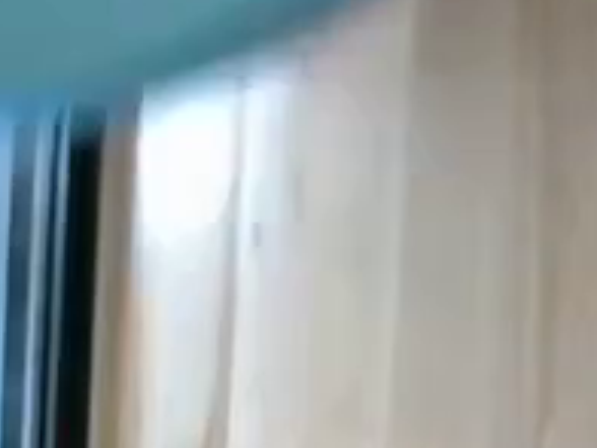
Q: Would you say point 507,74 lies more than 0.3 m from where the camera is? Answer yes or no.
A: Yes.
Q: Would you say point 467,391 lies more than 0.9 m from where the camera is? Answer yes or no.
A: No.
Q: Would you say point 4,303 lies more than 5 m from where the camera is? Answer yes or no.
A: No.
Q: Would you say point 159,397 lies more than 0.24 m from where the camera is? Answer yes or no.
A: Yes.
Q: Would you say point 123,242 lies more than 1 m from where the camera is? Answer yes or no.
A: No.
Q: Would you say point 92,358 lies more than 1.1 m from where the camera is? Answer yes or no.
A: No.
